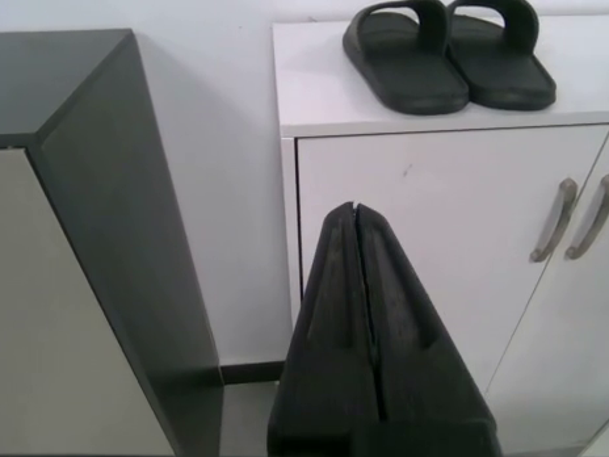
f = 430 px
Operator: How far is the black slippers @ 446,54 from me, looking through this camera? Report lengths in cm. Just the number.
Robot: 31.2
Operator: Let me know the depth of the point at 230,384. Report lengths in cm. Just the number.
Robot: 85.3
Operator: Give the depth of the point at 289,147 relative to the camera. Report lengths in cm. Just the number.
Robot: 26.4
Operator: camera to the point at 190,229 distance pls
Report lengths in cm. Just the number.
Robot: 60.1
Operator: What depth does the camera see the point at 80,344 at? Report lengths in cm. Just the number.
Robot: 37.6
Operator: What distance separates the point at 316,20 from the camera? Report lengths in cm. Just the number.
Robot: 43.2
